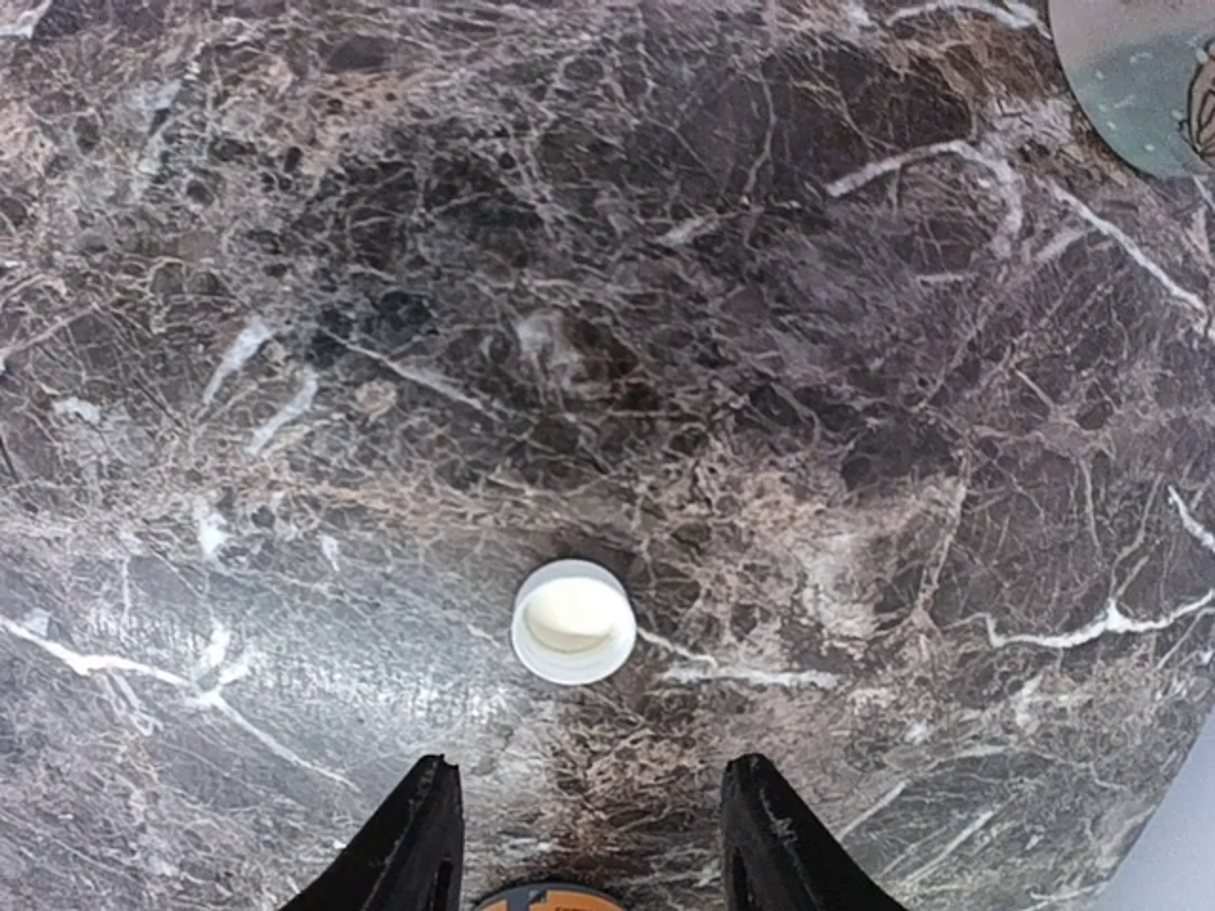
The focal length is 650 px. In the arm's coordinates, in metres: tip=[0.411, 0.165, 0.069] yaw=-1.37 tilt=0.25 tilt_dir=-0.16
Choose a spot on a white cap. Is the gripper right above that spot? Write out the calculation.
White cap: at (576, 625)
Where the gripper would land: (573, 651)
Gap right in the picture ≈ 0.001 m
Gap up in the picture ≈ 0.006 m
Picture right, in the arm's axes = (cos(yaw), sin(yaw)) = (cos(-1.37), sin(-1.37)) = (0.199, -0.980)
Picture up, in the arm's axes = (-sin(yaw), cos(yaw)) = (0.980, 0.199)
Move = gap right × picture right + gap up × picture up = 0.001 × (0.199, -0.980) + 0.006 × (0.980, 0.199) = (0.006, 0.000) m
New position = tip + move = (0.411, 0.165) + (0.006, 0.000) = (0.417, 0.165) m
Distance to move = √(0.006² + 0.000²) = 0.006 m
Lined up (within 0.02 m)? 0.006 < 0.02, so yes
